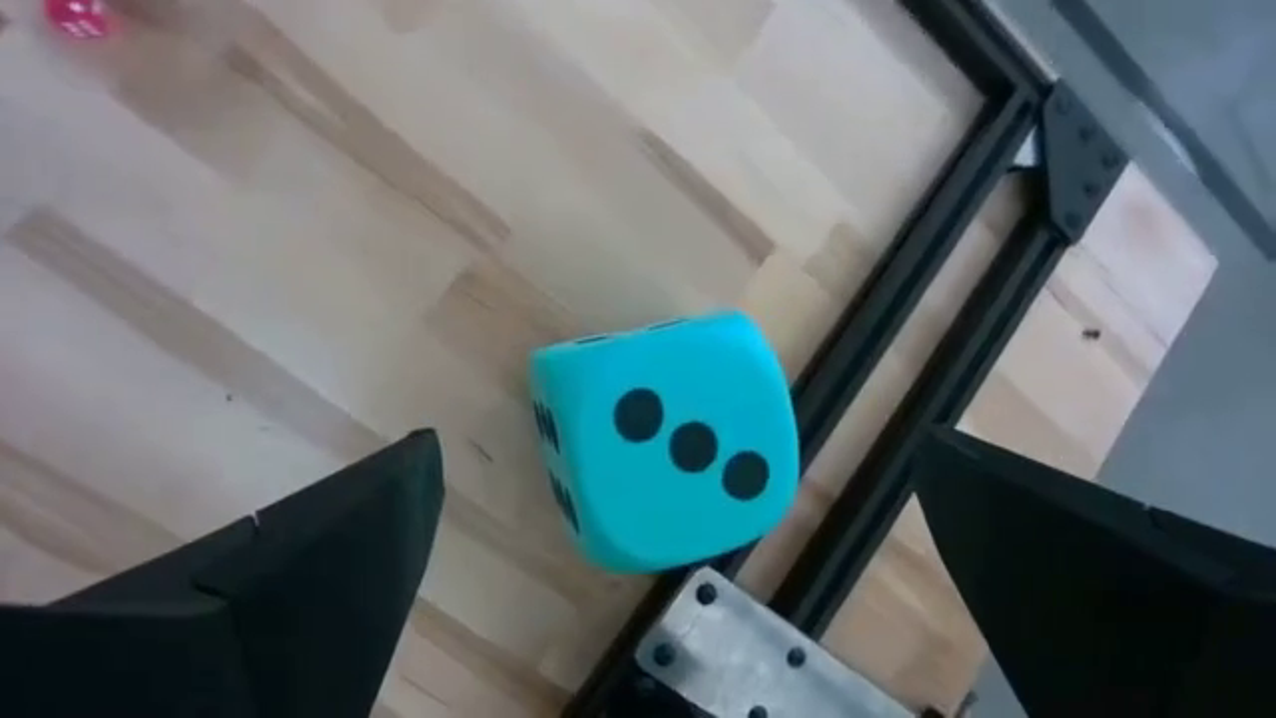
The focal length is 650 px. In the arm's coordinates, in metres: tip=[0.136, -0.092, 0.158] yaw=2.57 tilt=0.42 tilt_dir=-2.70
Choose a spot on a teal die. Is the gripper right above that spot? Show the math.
Teal die: pixel (666, 425)
Spot straight below the gripper: (596, 416)
Error right in the picture ≈ 0.024 m
Error up in the picture ≈ -0.004 m
Picture right, in the arm's axes = (cos(yaw), sin(yaw)) = (cos(2.57), sin(2.57)) = (-0.841, 0.541)
Picture up, in the arm's axes = (-sin(yaw), cos(yaw)) = (-0.541, -0.841)
Move = error right × picture right + error up × picture up = 0.024 × (-0.841, 0.541) + (-0.004) × (-0.541, -0.841) = (-0.018, 0.016) m
Goal = tip + move = (0.136, -0.092) + (-0.018, 0.016) = (0.118, -0.076) m
Distance to move = √((-0.018)² + 0.016²) = 0.024 m
Lined up (within 0.02 m)? 0.024 ≥ 0.02, so no
